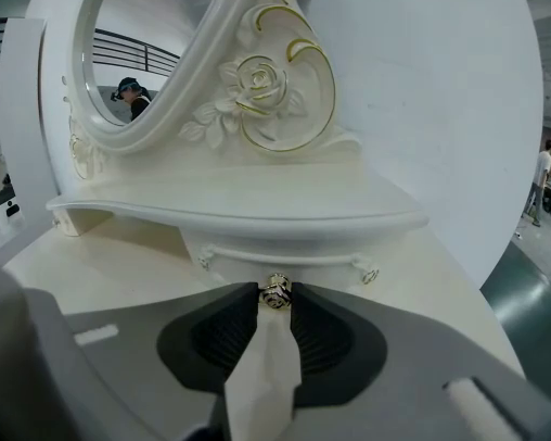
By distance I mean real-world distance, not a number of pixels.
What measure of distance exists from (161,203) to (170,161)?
15.3 centimetres

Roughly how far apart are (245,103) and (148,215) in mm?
161

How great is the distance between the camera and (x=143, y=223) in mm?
287

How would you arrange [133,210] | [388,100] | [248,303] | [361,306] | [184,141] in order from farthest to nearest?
1. [184,141]
2. [388,100]
3. [133,210]
4. [248,303]
5. [361,306]

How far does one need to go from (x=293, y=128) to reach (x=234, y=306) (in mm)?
190

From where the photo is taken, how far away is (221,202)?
117mm

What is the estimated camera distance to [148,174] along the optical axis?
25.1 cm

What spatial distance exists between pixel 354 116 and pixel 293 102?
77 millimetres

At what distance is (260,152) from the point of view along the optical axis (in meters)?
0.20

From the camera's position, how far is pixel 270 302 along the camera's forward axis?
0.353 ft

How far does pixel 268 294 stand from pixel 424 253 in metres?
0.20

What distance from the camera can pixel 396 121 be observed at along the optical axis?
0.525ft

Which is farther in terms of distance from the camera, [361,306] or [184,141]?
[184,141]

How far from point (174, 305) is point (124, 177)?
0.35m

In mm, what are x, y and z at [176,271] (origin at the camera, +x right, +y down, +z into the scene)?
(-123, 64, 184)

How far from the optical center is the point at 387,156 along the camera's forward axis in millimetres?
184

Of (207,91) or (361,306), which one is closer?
(361,306)

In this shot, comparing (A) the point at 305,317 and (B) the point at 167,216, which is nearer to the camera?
(A) the point at 305,317

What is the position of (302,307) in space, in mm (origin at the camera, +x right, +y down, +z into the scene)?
(16, 52, 91)

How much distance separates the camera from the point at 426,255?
0.16 m

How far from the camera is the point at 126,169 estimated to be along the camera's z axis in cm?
25.8

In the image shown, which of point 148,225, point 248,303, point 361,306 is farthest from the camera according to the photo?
point 148,225

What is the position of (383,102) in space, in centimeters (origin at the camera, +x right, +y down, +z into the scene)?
(13.5, -14.4, 15.2)
